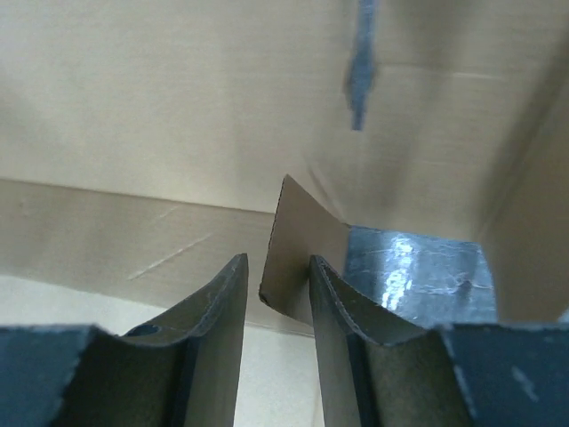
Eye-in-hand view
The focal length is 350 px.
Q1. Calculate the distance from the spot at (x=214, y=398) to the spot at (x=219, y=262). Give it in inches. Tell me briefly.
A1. Just about 4.7 inches.

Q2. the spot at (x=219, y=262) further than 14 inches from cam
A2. No.

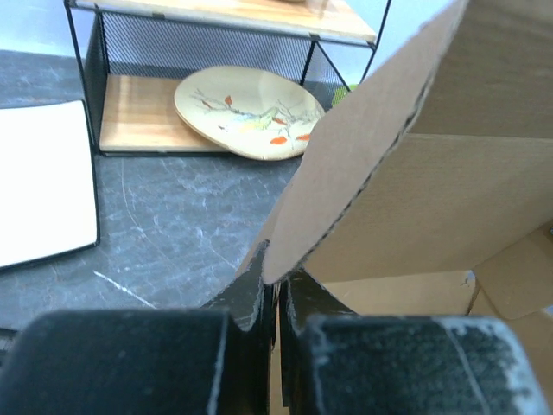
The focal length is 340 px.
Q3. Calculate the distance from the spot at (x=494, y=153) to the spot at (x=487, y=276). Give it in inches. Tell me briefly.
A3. Just about 7.8 inches.

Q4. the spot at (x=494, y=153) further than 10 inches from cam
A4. No.

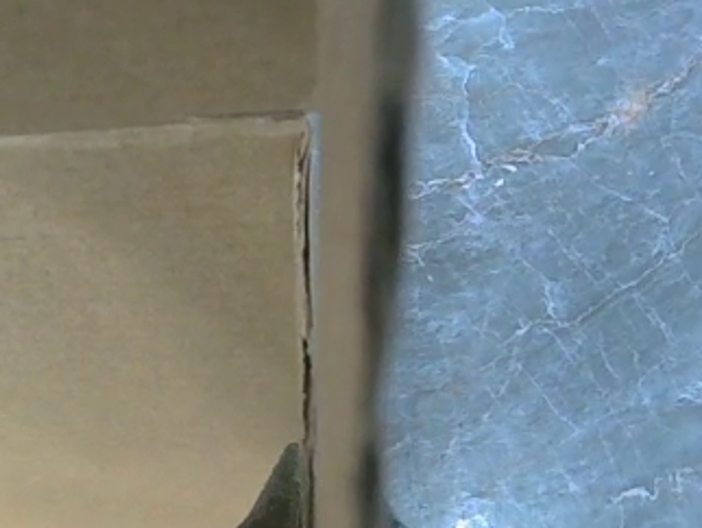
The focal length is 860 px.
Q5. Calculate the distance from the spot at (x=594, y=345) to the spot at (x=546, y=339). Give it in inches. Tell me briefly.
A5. Just about 0.7 inches.

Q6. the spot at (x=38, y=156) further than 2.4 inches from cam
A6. Yes.

